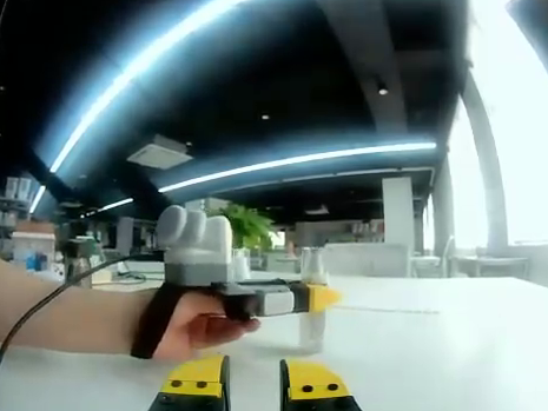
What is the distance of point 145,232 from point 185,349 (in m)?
5.403

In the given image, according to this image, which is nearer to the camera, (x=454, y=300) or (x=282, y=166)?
(x=454, y=300)

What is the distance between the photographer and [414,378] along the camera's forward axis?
6.50 inches

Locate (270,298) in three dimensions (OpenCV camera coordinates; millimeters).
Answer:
(-3, 84, 216)

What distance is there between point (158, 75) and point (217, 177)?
8.540 feet

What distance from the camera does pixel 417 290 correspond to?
0.651 metres

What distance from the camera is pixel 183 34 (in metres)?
1.719

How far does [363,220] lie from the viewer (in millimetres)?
5330

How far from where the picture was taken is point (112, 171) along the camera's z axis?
13.571 ft

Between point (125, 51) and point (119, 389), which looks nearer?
point (119, 389)

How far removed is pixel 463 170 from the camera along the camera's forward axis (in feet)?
9.142

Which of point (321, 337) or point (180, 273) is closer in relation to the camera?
point (180, 273)

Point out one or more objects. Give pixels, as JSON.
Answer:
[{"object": "bottle", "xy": [314, 317]}]

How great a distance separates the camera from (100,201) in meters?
4.899

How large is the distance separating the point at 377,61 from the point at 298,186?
3548 millimetres

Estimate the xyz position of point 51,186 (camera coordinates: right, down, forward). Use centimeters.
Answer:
(-478.0, -63.5, 382.8)

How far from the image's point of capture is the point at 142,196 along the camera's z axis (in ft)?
16.556

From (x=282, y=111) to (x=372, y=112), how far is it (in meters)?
1.205
